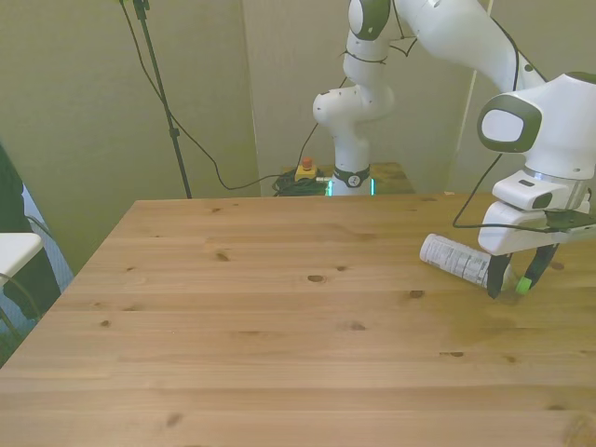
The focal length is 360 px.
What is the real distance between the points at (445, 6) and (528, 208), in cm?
37.1
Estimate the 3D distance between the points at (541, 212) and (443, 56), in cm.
33.6
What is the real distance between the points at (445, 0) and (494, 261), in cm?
44.7
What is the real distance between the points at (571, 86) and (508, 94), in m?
0.085
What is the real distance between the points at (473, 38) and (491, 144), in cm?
20.3
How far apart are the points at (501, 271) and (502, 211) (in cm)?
11.1
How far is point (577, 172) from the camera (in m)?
0.496
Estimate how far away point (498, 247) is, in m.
0.537
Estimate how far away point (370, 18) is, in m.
0.734
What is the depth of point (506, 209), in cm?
52.6
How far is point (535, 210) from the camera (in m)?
0.518
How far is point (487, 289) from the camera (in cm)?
62.0
